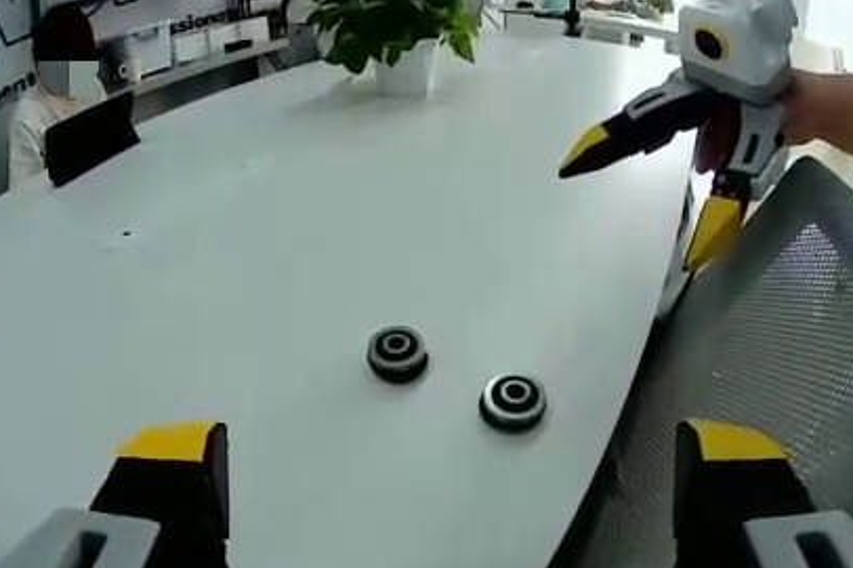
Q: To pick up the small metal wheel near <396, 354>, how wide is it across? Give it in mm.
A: 42 millimeters
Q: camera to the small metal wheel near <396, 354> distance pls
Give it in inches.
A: 11.9 inches
